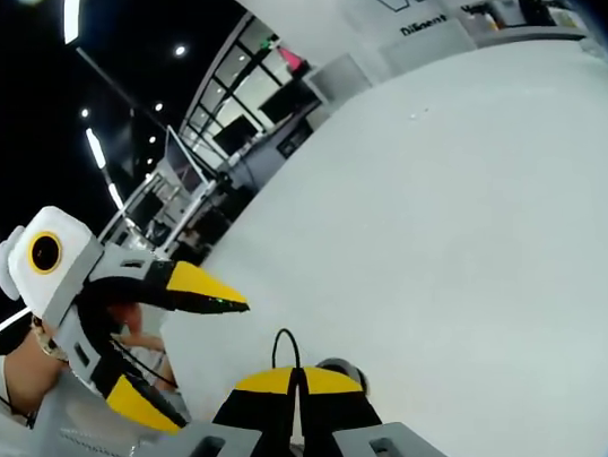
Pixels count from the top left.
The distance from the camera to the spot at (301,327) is 21 cm.
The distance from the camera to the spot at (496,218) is 15 cm.
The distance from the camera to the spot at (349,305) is 19 cm.
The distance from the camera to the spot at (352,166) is 39 cm.
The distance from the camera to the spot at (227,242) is 55 cm.
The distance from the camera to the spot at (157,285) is 12 cm.
